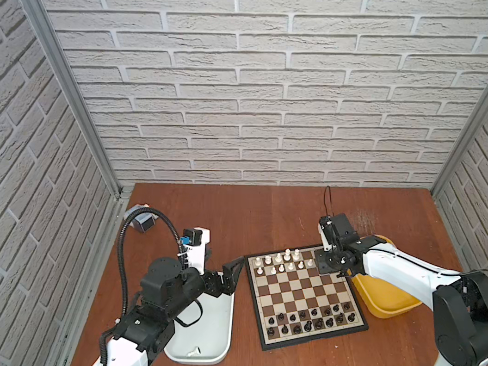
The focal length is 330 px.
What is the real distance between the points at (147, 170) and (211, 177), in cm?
22.9
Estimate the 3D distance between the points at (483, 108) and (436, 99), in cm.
13.5
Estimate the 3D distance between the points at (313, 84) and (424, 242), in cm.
63.3
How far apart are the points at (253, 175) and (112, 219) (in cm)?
52.7
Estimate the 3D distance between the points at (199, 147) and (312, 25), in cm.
51.4
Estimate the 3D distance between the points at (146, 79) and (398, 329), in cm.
99.8
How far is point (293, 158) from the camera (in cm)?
118.3
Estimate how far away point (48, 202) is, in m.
0.87
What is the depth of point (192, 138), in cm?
112.2
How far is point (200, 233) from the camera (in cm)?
66.8
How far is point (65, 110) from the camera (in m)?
0.96
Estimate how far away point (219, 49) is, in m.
0.90
